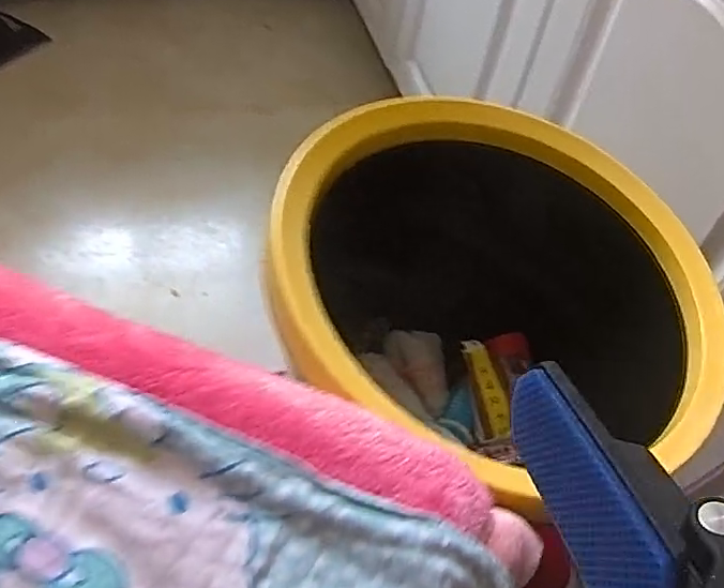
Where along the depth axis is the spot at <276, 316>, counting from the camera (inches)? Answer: 11.5 in.
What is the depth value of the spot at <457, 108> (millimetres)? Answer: 412 mm.
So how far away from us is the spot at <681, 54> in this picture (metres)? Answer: 0.453 m.
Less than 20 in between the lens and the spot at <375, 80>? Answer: Nope.
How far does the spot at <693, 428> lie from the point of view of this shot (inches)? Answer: 11.6 in.
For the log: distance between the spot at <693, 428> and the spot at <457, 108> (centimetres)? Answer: 24.3 cm.
